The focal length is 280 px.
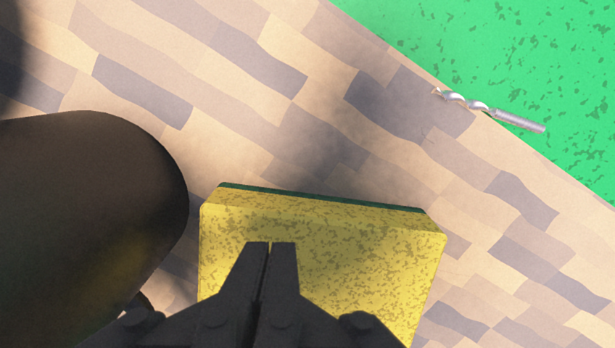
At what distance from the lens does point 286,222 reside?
0.120 m

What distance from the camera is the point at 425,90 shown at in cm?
13.1

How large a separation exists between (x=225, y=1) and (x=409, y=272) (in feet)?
0.469

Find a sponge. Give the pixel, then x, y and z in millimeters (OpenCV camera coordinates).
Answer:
(331, 249), at (10, 33, 124)

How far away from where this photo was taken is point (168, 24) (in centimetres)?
12.1

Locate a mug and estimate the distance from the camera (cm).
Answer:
(81, 223), 8.2 cm

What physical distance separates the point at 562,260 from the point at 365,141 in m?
0.135

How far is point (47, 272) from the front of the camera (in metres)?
0.069

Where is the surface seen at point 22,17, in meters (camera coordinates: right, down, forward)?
(-0.122, -0.067, 0.120)

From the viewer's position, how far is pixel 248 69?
0.418 ft

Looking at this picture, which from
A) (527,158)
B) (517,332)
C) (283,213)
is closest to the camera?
(283,213)

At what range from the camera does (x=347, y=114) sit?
0.134 meters

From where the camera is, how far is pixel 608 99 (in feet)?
0.436

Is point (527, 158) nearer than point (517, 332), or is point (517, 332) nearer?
point (527, 158)

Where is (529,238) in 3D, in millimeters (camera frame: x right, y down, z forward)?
(122, 36, 156)

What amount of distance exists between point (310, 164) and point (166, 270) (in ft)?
0.342

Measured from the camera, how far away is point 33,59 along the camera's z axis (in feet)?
0.413

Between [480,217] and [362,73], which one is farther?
[480,217]

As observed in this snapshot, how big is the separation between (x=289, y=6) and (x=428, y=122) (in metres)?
0.082
